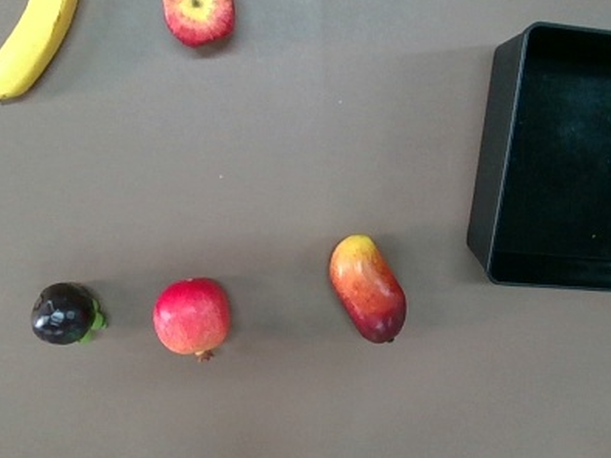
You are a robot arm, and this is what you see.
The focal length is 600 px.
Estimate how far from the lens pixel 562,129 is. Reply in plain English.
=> The camera sees pixel 562,129 at a depth of 0.636 m.
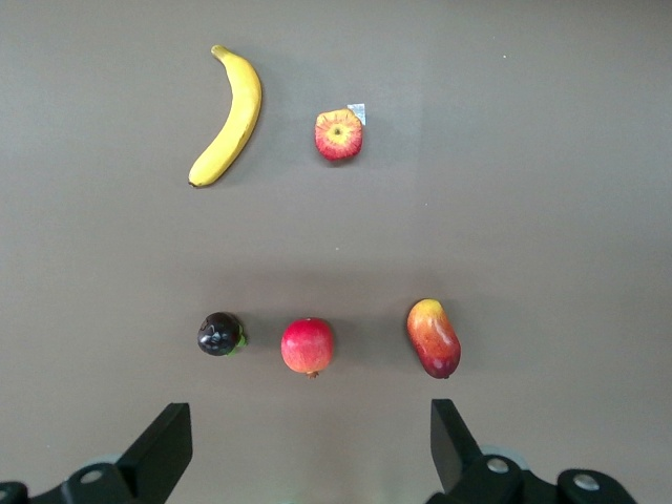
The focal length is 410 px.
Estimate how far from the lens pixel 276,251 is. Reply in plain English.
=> The camera sees pixel 276,251 at a depth of 0.607 m.
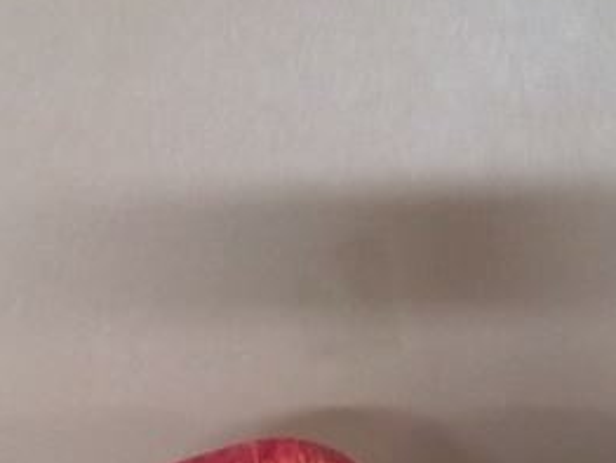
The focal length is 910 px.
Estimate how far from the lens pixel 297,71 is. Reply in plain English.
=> The camera sees pixel 297,71 at a depth of 0.214 m.
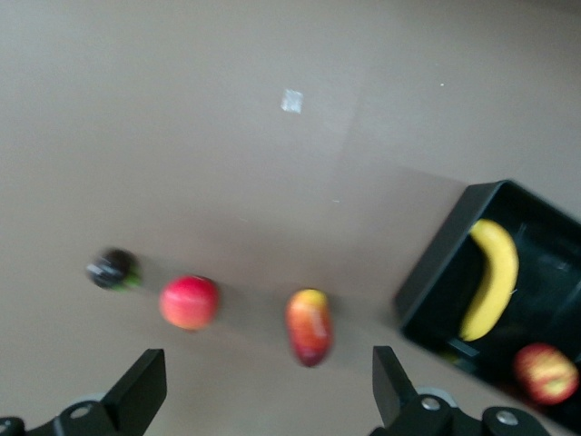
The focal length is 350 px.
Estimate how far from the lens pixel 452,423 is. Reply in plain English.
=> The camera sees pixel 452,423 at a depth of 0.098 m.
